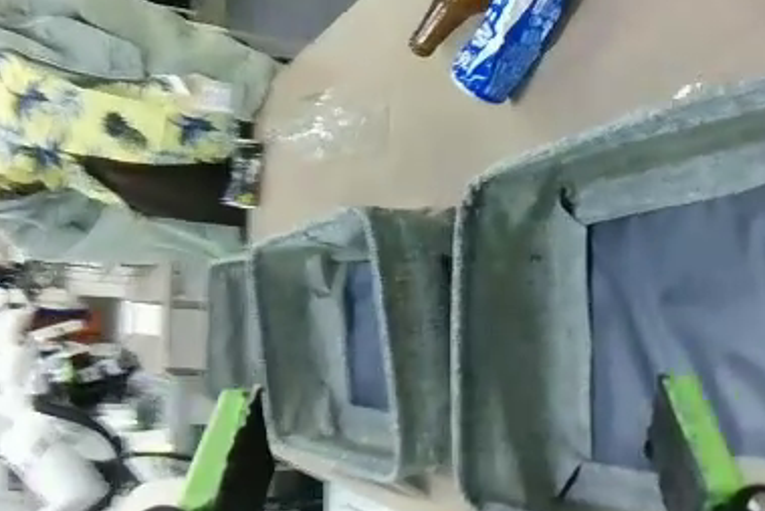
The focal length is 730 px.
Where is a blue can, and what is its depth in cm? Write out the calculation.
Pixel: (515, 19)
Endpoints: (491, 3), (553, 37)
Apparent size = √((553 − 491)² + (37 − 3)²) = 71 px
Real size ≈ 5.3 cm
Depth = focal length × real size ÷ apparent size = 730 × 5.3 ÷ 71 = 54.5 cm
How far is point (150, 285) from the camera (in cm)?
223.1
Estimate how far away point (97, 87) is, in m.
1.135
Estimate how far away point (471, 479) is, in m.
0.441
